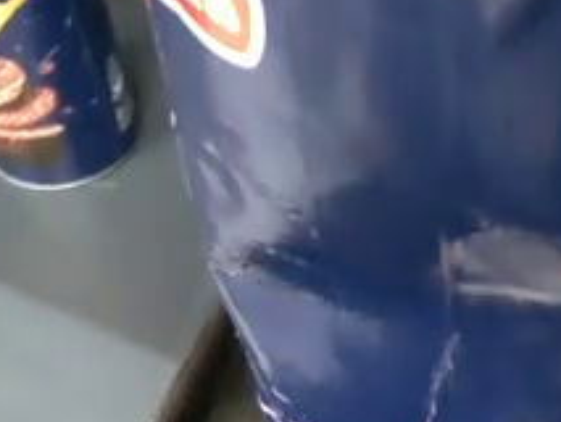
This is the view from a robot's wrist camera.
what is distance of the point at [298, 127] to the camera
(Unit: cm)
Approximately 5.2 centimetres.
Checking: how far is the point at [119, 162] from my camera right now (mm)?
I'd estimate 389 millimetres.
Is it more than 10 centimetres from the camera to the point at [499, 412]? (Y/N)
N.
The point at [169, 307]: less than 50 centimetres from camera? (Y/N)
Y.
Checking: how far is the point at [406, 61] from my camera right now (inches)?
Approximately 1.8 inches.
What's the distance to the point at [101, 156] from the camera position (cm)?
It's about 37.9 centimetres away.
